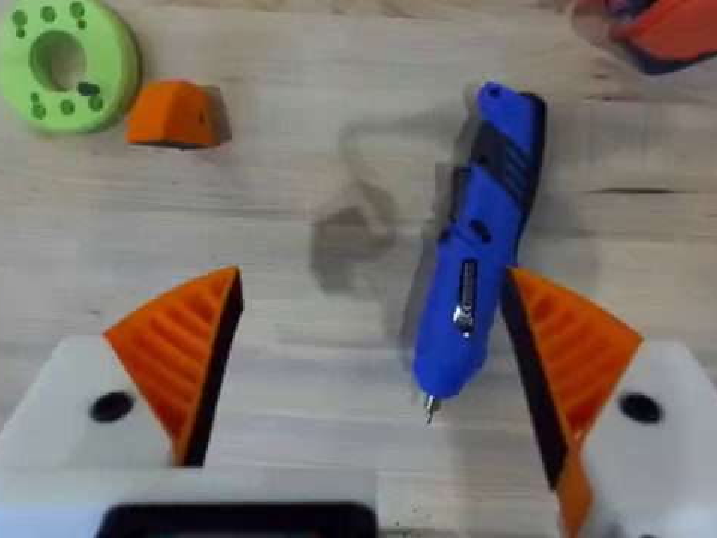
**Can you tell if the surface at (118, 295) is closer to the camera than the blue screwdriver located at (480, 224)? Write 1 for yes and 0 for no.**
0

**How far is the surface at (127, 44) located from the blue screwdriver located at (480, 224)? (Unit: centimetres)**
25.3 centimetres.

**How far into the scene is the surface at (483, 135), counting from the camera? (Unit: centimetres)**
33.6 centimetres.

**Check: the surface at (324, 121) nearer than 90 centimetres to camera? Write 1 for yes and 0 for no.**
1

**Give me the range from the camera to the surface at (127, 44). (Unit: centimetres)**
35.2 centimetres.

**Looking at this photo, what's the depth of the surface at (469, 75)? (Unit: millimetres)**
357 millimetres.

